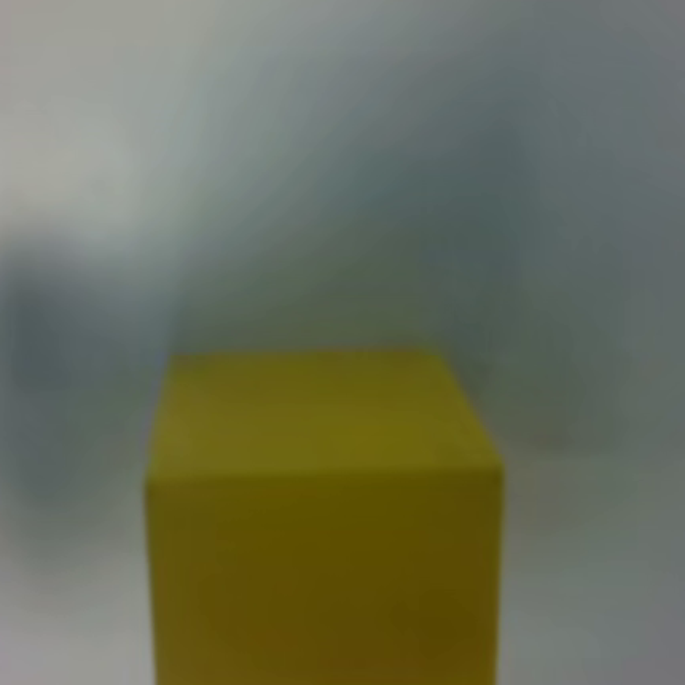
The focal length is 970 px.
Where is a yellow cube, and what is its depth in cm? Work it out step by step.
Pixel: (327, 526)
Endpoints: (147, 528), (501, 528)
Apparent size = 501 − 147 = 354 px
True size ≈ 3.9 cm
Depth = focal length × true size / apparent size = 970 × 3.9 / 354 = 10.7 cm
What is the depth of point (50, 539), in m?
0.152
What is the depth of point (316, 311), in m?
0.146
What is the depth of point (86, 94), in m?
0.135
